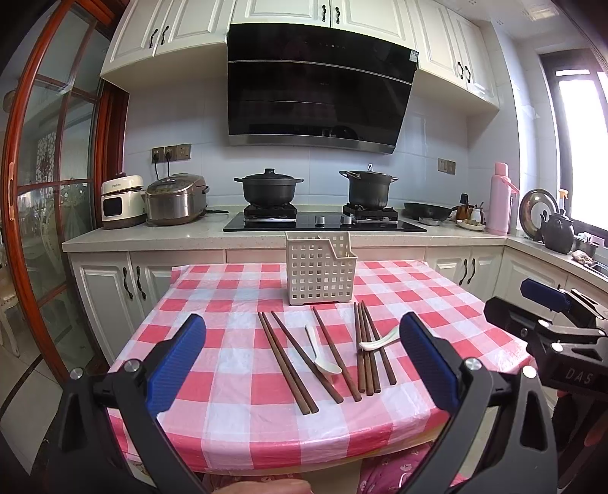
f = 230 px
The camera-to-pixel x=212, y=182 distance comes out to 120.8 cm.
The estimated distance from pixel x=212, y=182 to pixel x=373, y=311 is 110.9 cm.
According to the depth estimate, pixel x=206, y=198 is 122.8 cm from the camera.
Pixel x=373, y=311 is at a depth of 47.6 cm.
